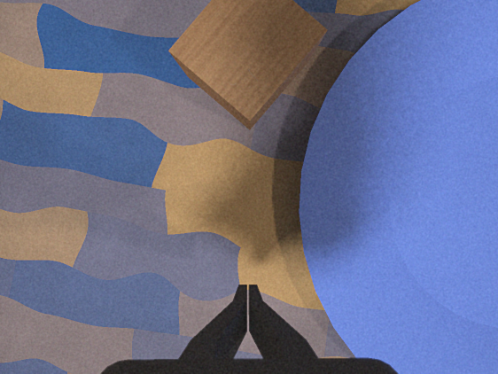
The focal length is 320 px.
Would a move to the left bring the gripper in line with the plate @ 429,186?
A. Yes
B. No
B
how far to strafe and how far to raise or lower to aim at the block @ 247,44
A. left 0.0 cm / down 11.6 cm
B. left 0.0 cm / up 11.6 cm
B
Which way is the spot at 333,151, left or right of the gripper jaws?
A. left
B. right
B
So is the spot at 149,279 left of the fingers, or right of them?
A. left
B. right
A
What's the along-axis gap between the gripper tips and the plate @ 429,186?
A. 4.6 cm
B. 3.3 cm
B
